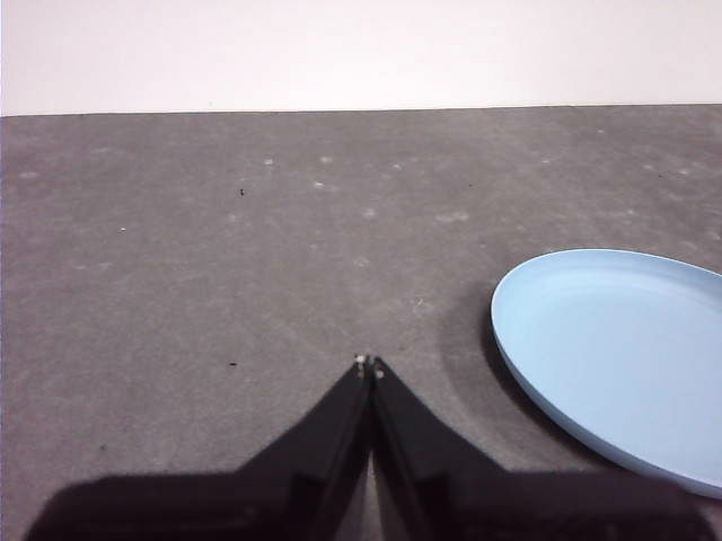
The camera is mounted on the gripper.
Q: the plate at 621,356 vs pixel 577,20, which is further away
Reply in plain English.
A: I think pixel 577,20.
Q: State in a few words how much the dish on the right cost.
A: Can't tell from the photo
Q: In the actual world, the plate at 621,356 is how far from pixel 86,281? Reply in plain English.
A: roughly 35.9 centimeters
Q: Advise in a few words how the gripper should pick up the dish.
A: Grip its rim and keep it level
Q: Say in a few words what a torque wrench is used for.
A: Tightening bolts to a set torque
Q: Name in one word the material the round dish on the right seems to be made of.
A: Plastic
